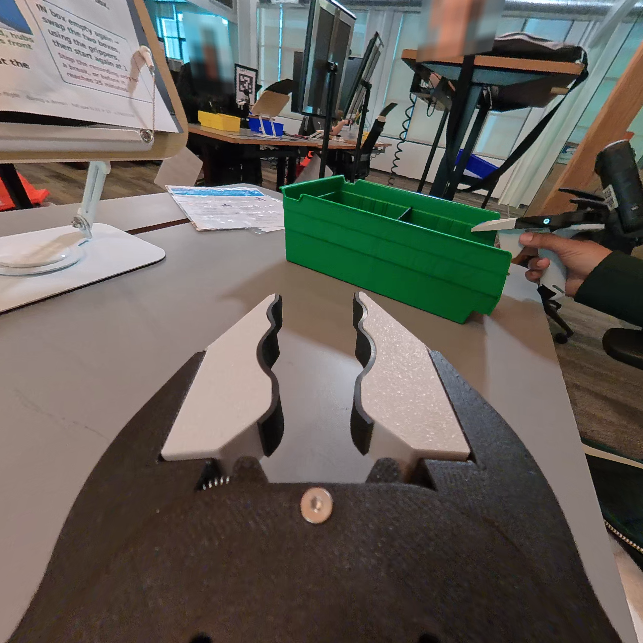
Query: Is it more than 20 cm from the camera to the spot at pixel 640,355? Reply YES or NO.
Result: YES
Query: Is it more than 60 cm from the camera to the spot at pixel 511,419? Reply YES or NO.
Result: NO
Query: Is it more than 260 cm from the camera to the spot at pixel 434,192? Reply YES or NO.
Result: NO
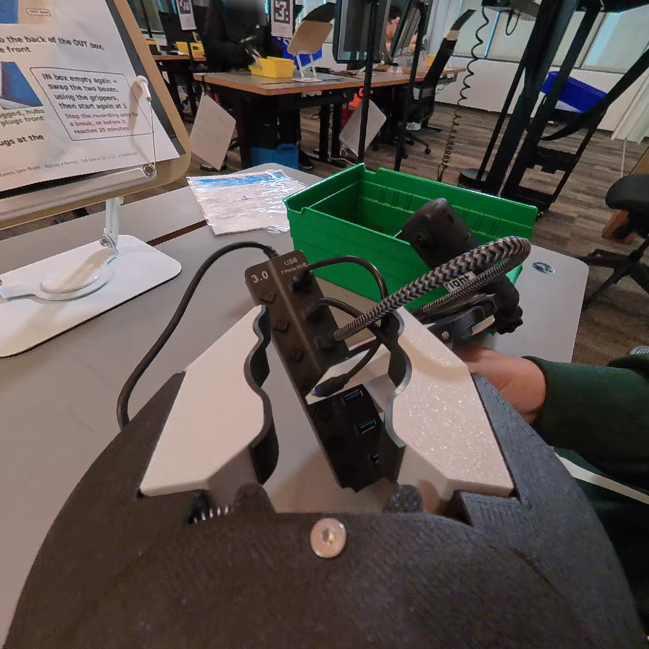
Query: Is it more than 65 cm from the camera to the spot at pixel 45,48? Reply YES or NO.
Result: NO
Query: Is it more than 30 cm from the camera to the spot at pixel 504,226? Reply YES or NO.
Result: YES
Query: Is it more than 5.1 cm from the camera to the spot at pixel 270,411? Reply YES or NO.
Result: YES
